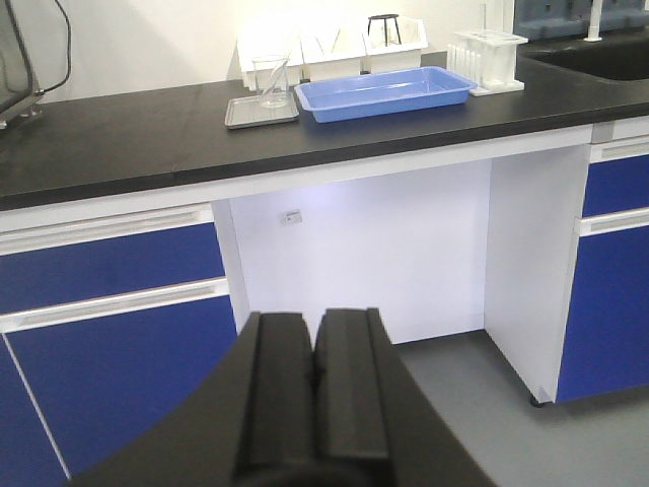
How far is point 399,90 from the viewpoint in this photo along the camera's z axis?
1.097 meters

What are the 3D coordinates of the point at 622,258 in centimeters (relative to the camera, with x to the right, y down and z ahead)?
(60.4, 7.1, 97.5)

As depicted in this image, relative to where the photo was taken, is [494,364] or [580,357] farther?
[494,364]

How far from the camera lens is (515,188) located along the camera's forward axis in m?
1.150

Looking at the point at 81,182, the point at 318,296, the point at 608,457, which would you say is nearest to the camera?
the point at 81,182

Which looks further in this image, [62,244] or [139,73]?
[139,73]

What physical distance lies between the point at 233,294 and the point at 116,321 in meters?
0.210

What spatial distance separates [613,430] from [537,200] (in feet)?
1.845

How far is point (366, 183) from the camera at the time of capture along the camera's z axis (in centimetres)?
122.9

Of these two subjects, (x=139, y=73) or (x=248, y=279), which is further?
(x=139, y=73)

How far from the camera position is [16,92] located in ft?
4.011

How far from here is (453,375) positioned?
134.3 centimetres

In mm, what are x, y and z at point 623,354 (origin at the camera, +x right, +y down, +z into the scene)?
(679, 289, 1091)

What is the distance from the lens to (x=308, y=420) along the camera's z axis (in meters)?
0.082

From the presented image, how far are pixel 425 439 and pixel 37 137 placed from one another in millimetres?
1159

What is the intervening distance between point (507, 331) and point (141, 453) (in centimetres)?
138.8

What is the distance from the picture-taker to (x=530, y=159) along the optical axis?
1.063 meters

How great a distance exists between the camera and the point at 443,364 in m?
1.381

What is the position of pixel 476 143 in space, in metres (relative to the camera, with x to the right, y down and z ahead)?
(0.271, -0.127, 0.820)

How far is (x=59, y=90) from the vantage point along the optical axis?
4.581 ft

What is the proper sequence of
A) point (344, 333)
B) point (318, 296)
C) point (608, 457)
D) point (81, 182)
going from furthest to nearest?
1. point (318, 296)
2. point (608, 457)
3. point (81, 182)
4. point (344, 333)

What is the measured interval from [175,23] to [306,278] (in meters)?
0.771

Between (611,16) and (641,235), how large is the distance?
0.786 metres
